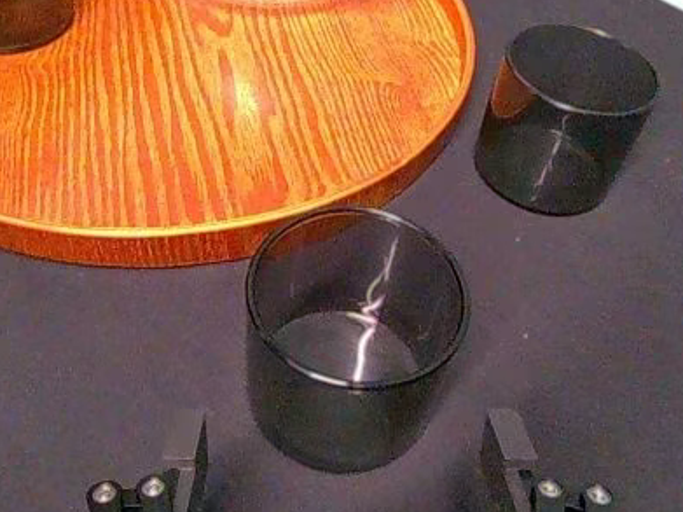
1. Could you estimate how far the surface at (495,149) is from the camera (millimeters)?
About 307 mm from the camera.
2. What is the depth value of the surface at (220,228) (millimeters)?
261 mm or so.
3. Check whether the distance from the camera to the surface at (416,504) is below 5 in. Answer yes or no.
no
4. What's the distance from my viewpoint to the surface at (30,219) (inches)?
Its depth is about 10.0 in.
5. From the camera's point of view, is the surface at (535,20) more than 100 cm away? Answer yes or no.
no
